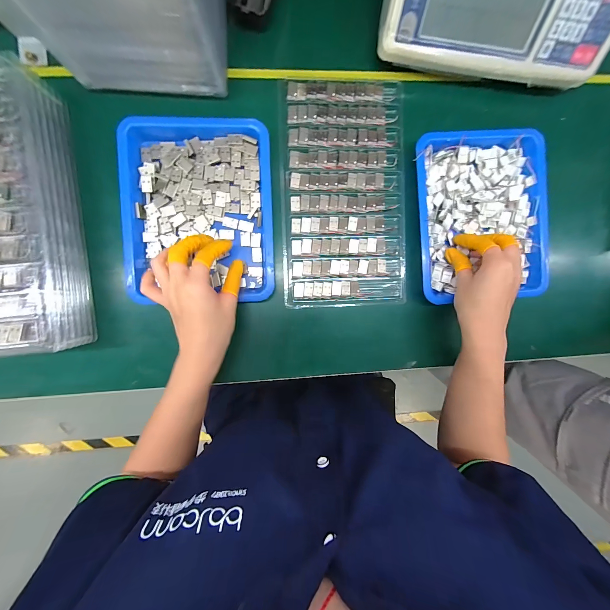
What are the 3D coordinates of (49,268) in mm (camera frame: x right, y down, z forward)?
(-270, -39, 273)

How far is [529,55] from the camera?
31.6cm

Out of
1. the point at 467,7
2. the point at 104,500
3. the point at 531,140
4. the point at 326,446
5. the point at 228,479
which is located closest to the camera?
the point at 228,479

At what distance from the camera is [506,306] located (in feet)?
0.95

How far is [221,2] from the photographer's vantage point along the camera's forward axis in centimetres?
29.3

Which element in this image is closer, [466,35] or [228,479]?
[228,479]

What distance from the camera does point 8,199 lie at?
10.24 inches

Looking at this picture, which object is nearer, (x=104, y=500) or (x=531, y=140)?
(x=104, y=500)

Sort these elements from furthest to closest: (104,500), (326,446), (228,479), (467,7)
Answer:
(467,7) → (104,500) → (326,446) → (228,479)

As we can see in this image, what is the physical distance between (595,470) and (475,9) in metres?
0.67

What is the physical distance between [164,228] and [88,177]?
127 mm

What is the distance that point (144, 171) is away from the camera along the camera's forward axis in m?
0.31

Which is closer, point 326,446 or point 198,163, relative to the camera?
point 326,446

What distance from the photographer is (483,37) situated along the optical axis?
30.6cm

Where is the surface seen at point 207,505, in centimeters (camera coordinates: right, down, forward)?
(-7.2, 14.9, 19.2)

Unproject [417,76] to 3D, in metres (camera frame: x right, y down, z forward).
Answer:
(0.149, -0.304, 0.343)

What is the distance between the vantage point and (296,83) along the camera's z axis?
1.079 ft

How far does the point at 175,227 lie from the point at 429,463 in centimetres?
37.6

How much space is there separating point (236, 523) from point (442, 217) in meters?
0.39

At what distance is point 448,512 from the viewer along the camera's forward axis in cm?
18.8

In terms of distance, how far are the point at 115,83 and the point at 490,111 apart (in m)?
0.49

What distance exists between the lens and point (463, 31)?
30.5cm

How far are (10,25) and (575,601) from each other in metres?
0.72
